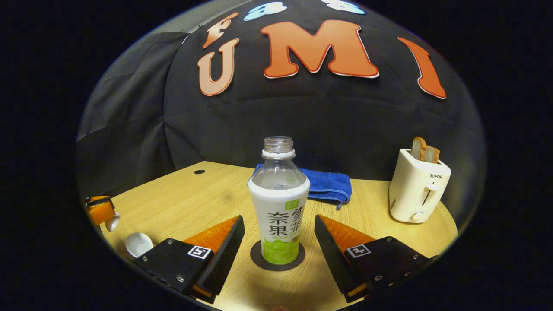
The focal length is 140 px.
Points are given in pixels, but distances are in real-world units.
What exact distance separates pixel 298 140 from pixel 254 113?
7.16 inches

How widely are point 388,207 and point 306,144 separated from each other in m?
0.320

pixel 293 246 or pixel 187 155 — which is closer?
pixel 293 246

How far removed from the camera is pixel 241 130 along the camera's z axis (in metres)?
0.495

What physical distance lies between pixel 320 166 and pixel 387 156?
225 mm

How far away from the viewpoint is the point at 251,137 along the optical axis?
19.28 inches

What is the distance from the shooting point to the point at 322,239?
0.108m

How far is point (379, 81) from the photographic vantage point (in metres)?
0.230

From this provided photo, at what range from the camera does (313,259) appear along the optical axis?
16.1 cm

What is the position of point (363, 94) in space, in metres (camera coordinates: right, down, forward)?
(0.225, -0.193, 0.275)

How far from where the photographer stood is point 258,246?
195 millimetres

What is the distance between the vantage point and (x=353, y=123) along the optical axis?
1.071 ft

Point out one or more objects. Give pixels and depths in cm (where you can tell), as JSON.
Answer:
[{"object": "dark round coaster", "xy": [259, 264]}, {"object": "clear water bottle", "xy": [279, 207]}, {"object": "wooden table", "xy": [181, 198], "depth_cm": 33.6}, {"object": "folded blue cloth", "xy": [328, 183], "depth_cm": 33.9}, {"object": "white teacup", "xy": [138, 244]}, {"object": "cream toaster", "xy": [417, 190]}]

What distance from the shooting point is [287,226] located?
11.4 cm

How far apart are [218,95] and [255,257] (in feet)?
1.928

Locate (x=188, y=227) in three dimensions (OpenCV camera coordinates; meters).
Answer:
(-0.201, 0.174, 0.225)

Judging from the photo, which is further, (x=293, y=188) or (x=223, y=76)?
(x=223, y=76)

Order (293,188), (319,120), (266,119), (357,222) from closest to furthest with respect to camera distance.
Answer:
(293,188) < (357,222) < (319,120) < (266,119)
